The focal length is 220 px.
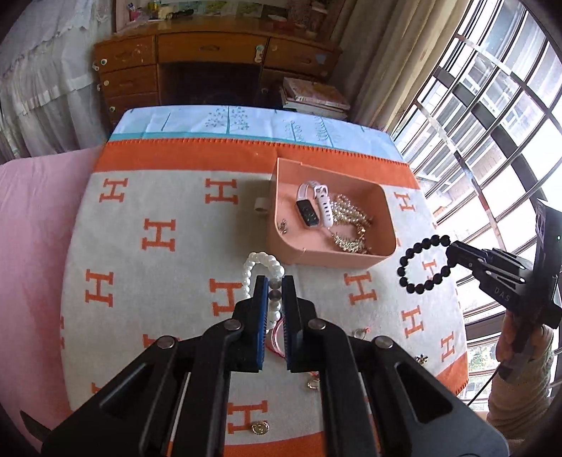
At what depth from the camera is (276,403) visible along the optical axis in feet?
0.631

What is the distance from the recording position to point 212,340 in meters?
0.068

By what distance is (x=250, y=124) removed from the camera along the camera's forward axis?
393 mm

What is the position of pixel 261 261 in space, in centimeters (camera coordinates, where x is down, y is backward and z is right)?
(2.2, -14.6, -1.3)

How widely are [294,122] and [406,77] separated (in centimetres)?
43.9

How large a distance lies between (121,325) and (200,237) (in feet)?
0.505

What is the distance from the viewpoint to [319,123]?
1.478 ft

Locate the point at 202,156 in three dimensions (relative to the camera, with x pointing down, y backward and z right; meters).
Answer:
(-0.116, -0.327, -0.127)

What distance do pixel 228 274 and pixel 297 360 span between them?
7.87 inches

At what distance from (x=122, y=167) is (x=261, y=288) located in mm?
331

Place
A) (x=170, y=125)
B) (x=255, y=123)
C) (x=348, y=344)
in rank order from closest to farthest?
(x=348, y=344) → (x=170, y=125) → (x=255, y=123)

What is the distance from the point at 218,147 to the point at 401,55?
0.648m

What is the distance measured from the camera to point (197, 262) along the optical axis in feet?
0.822

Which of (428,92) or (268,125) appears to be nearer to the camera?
(268,125)

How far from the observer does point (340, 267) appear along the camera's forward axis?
292 millimetres

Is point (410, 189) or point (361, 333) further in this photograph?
point (410, 189)

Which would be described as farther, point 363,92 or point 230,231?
point 363,92

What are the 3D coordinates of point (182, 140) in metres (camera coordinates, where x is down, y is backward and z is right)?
(-0.154, -0.333, -0.172)

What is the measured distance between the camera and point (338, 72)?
0.839 m

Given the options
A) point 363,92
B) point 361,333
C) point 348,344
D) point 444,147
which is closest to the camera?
point 348,344

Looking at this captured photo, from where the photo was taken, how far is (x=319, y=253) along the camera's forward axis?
24.7 centimetres

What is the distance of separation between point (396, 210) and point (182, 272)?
375 millimetres

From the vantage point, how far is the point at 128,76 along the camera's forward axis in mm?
673
